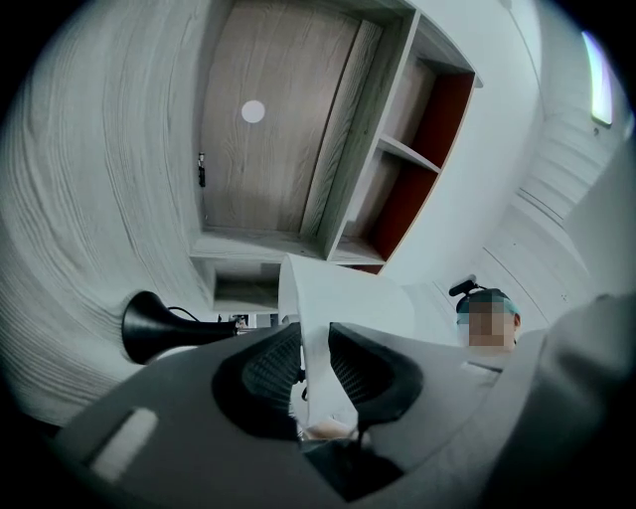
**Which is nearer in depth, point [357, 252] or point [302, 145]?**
point [302, 145]

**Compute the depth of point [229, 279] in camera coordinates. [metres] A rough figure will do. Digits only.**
0.53

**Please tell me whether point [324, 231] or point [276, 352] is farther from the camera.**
point [324, 231]

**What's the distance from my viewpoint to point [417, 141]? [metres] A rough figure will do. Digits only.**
0.36

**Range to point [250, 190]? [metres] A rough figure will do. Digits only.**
0.36

